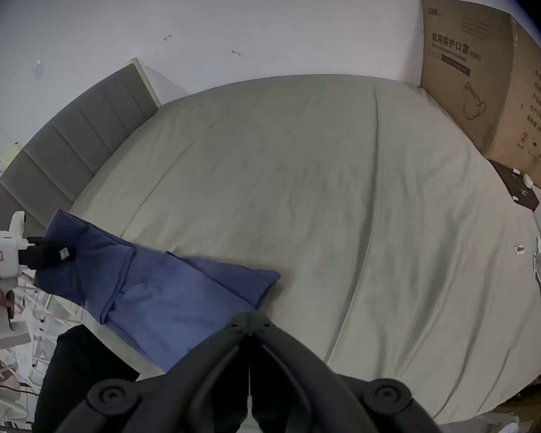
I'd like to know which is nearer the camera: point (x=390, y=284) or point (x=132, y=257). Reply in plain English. Point (x=390, y=284), by the look of it.
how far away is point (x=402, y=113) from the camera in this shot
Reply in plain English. It's roughly 19.2 in from the lens.
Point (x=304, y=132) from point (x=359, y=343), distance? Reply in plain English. They're about 17.8 in apart.
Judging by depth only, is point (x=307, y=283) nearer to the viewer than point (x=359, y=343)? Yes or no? no
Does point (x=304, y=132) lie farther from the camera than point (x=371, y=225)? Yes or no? yes
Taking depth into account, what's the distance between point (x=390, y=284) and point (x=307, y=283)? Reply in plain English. Roughly 4.6 in in a straight line.
